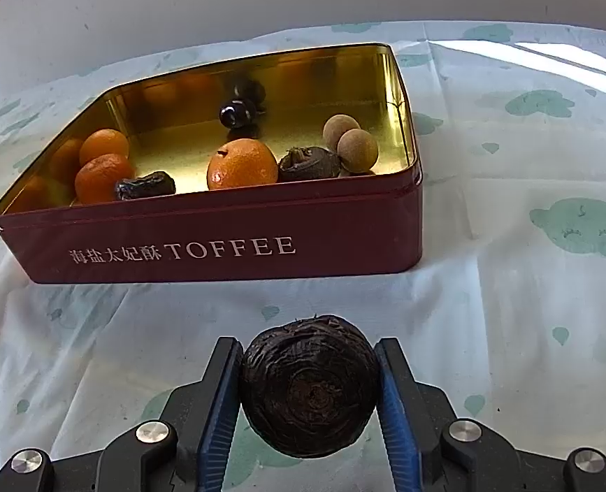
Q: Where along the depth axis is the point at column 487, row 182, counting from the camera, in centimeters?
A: 22 centimeters.
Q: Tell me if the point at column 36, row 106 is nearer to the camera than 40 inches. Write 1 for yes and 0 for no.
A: 1
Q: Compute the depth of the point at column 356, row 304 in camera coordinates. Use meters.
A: I'd say 0.18 meters.
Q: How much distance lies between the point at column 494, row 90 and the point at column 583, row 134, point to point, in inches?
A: Roughly 3 inches.
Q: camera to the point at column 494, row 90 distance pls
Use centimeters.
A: About 31 centimeters from the camera.
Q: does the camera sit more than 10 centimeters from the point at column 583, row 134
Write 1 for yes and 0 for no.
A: 1
